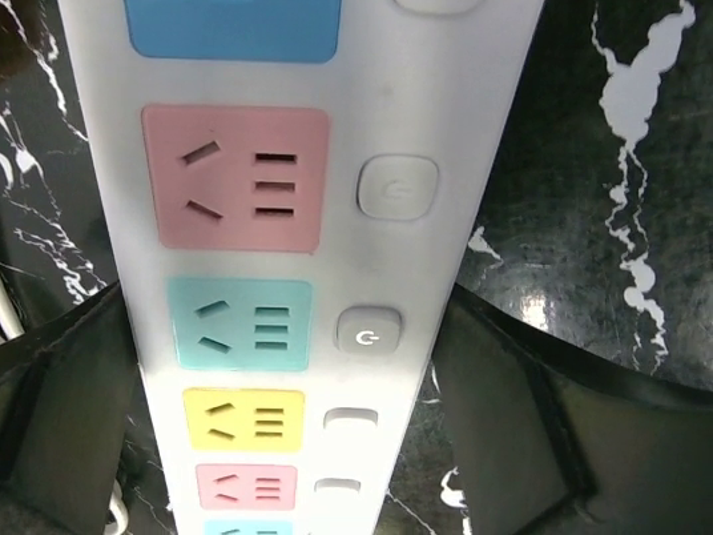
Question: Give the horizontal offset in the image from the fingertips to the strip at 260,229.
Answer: Left: 0.005 meters.

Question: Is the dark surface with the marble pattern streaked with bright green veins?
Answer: No, the veins are white.

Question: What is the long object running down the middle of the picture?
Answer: It is a white power strip with colourful sockets and buttons.

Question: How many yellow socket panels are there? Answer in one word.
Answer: One

